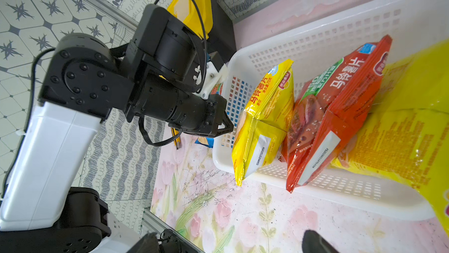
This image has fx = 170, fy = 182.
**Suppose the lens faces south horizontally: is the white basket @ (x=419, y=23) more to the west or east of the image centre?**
west

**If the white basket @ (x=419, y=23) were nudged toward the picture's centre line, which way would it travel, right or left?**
left

